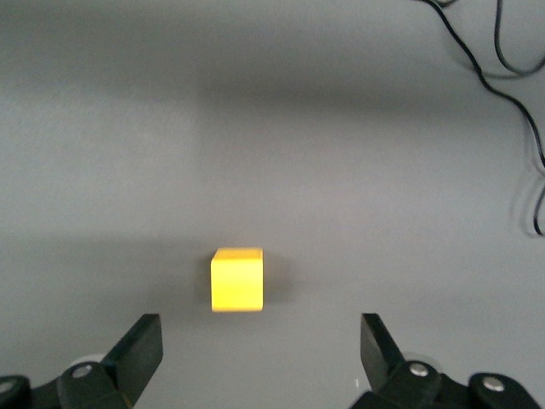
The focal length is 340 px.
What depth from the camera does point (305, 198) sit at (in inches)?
14.74

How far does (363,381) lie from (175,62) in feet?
1.366

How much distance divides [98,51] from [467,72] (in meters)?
0.396

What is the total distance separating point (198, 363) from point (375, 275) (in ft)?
0.739

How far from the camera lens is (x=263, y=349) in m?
0.387

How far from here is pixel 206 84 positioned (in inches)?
14.13

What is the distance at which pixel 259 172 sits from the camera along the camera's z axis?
0.369 meters

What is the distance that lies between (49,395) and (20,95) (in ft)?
1.170

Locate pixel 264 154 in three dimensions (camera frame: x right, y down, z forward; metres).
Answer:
(-0.009, -0.054, 0.368)

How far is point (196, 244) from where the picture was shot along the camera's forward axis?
372mm

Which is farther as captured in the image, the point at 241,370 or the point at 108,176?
the point at 241,370

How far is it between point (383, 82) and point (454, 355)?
0.331 m

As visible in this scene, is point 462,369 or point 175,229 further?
point 462,369

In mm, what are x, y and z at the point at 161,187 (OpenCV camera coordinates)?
(-119, -18, 365)

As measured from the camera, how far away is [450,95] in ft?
1.224

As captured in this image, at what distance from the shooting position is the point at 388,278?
38.7 centimetres

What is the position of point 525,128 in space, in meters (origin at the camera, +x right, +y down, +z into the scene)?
(0.288, -0.086, 0.381)

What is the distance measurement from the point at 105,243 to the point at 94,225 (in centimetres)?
2.2

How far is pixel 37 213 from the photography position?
0.361 meters

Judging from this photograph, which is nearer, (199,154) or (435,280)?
(199,154)

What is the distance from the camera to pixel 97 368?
0.110m
